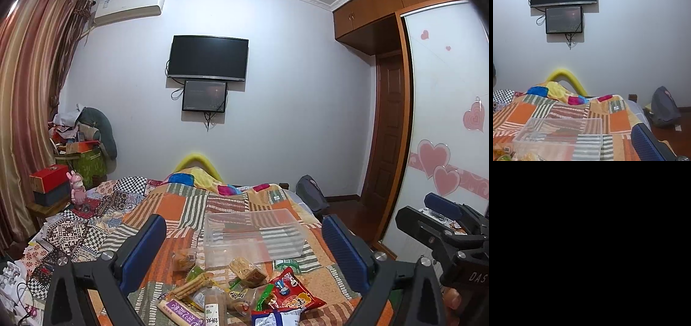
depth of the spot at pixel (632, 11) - 5.5 feet
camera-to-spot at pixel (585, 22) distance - 5.6 feet
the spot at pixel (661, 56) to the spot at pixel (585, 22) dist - 3.1 feet
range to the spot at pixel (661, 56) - 5.9 feet
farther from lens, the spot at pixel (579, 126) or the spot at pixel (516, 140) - the spot at pixel (579, 126)
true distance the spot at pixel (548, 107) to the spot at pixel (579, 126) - 1.2 feet
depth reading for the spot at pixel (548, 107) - 2.9 feet
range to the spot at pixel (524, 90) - 6.2 feet
